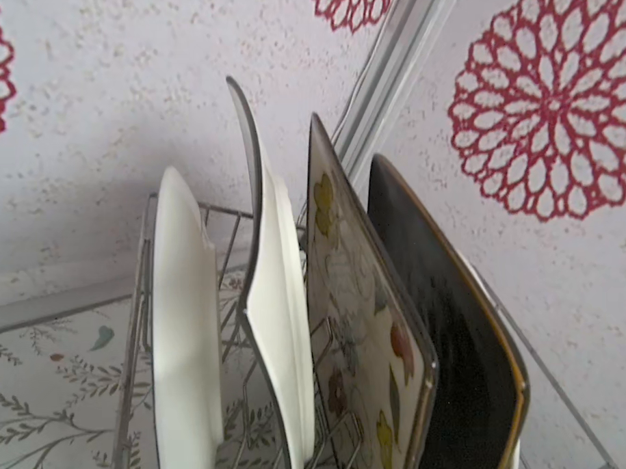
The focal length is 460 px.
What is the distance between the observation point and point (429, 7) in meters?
0.50

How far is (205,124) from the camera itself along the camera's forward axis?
432 millimetres

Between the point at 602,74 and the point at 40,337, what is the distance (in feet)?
1.72

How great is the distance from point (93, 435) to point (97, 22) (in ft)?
0.88

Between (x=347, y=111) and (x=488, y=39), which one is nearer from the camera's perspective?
(x=488, y=39)

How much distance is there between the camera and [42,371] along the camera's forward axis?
1.076 feet

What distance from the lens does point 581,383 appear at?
47.1cm

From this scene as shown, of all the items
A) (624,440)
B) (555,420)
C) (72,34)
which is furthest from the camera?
(555,420)

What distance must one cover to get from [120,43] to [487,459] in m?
0.34

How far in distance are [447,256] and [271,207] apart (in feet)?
0.34

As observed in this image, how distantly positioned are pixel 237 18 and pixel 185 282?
26.3cm

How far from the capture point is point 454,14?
0.51 meters

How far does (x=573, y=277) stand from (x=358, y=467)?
0.979 feet

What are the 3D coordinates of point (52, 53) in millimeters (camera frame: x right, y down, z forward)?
(-176, -114, 305)

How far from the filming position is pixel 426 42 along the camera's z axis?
521 mm

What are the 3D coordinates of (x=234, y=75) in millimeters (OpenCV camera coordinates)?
(-73, -136, 421)

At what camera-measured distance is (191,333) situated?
201 mm

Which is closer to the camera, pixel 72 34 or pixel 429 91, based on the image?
pixel 72 34

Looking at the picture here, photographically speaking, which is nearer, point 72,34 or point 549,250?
point 72,34

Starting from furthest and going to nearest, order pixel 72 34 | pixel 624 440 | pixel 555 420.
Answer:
pixel 555 420
pixel 624 440
pixel 72 34

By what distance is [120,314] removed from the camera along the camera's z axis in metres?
0.40

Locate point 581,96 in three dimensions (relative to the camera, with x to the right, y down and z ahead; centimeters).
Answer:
(24.8, -12.0, 44.2)

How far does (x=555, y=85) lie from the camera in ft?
1.49
